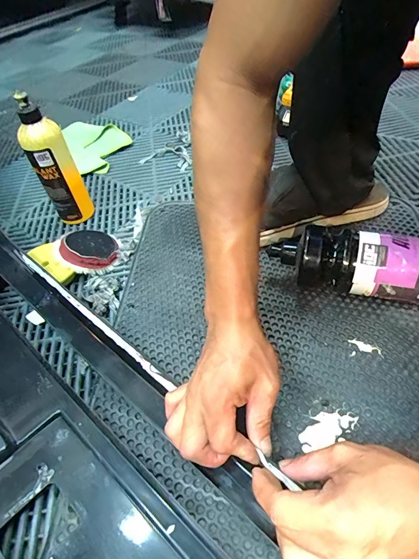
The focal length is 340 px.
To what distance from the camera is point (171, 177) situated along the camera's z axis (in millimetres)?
689

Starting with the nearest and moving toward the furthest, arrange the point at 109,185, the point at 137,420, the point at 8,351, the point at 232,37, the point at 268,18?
the point at 268,18, the point at 232,37, the point at 137,420, the point at 8,351, the point at 109,185

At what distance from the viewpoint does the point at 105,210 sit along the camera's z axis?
642 mm

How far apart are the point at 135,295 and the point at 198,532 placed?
11.51 inches

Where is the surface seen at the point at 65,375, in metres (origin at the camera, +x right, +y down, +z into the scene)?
(-0.183, 0.121, 0.434)

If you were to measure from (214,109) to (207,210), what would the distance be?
85 millimetres

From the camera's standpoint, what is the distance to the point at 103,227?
0.615 m

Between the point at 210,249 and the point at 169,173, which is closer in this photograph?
the point at 210,249

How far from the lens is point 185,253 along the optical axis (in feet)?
1.767

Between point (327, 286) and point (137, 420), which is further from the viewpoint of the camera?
point (327, 286)

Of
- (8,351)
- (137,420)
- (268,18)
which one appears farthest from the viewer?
(8,351)

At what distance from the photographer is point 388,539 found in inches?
8.38

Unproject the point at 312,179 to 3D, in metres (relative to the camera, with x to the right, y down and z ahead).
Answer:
(0.139, -0.135, 0.462)

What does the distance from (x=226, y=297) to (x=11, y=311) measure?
36.5 cm

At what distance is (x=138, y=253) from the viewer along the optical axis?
0.544m

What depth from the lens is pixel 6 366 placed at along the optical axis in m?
0.419

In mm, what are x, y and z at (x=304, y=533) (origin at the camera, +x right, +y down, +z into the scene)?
(64, 170, 230)

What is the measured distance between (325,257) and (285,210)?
117 mm

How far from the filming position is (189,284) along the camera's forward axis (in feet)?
1.633

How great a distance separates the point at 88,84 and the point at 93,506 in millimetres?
1095

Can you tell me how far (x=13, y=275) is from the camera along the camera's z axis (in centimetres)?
49.6

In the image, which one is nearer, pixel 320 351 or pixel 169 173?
pixel 320 351

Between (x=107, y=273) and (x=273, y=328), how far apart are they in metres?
0.267
